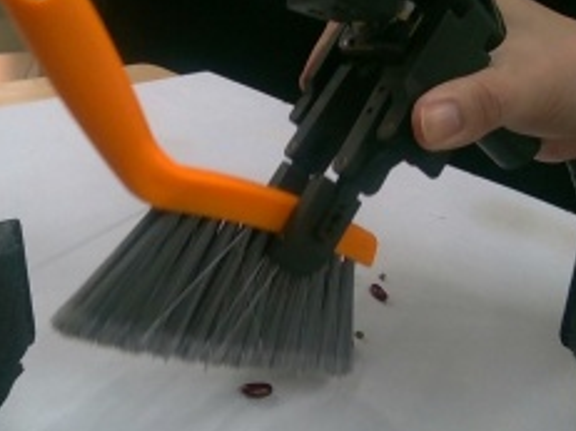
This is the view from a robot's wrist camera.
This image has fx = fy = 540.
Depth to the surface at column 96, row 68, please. 17.4 centimeters
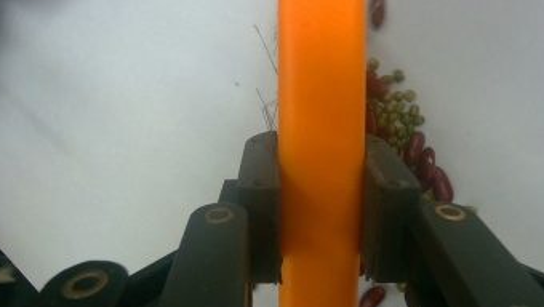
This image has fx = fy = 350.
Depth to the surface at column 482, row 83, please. 12.7 centimeters
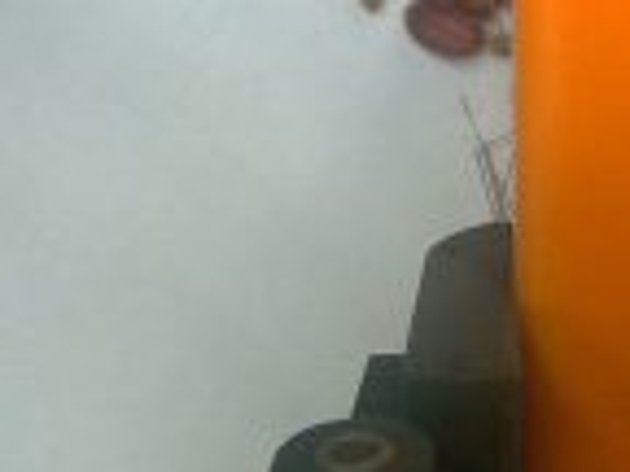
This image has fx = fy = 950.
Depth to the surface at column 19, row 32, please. 22.8 centimeters
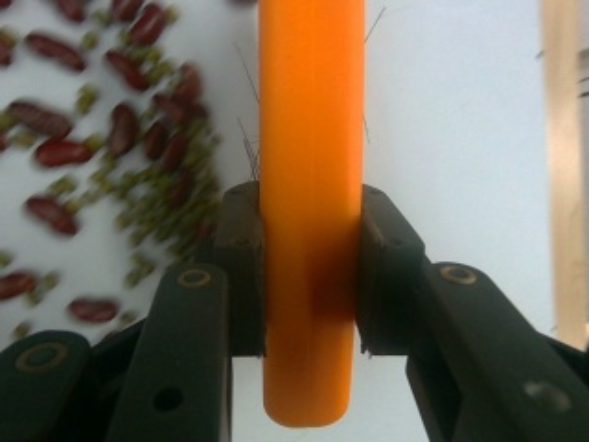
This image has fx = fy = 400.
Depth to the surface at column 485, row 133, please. 24.8 centimeters
